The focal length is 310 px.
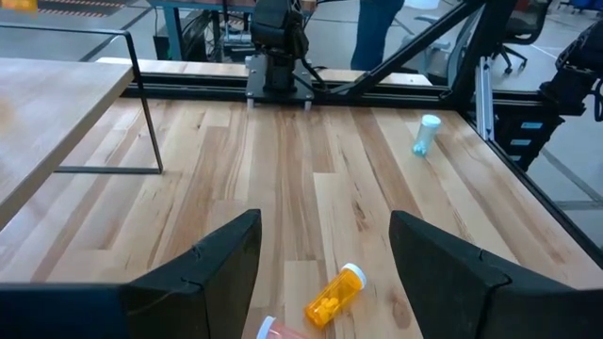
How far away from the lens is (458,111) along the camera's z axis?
0.624 m

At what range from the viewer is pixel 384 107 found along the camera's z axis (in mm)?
612

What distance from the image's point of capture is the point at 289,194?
0.400 m

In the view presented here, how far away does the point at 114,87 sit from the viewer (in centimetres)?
28.1

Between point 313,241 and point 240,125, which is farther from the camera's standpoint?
point 240,125

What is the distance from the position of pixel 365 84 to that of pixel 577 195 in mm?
2041

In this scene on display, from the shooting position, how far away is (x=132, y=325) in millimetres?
36

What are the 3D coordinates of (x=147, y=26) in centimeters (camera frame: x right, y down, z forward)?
(-165.5, -154.2, 320.9)

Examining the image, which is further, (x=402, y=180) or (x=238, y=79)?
(x=238, y=79)

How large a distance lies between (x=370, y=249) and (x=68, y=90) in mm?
333

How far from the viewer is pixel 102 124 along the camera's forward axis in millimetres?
487

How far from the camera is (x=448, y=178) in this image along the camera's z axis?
45.4cm

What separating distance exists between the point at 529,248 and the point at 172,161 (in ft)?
1.551

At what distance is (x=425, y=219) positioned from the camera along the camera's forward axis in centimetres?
38.5

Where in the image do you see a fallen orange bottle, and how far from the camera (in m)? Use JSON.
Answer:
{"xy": [332, 294], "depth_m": 0.285}

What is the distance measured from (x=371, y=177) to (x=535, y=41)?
4350mm

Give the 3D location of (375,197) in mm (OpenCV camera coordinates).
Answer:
(96, 34, 408)

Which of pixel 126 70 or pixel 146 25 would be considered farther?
pixel 146 25
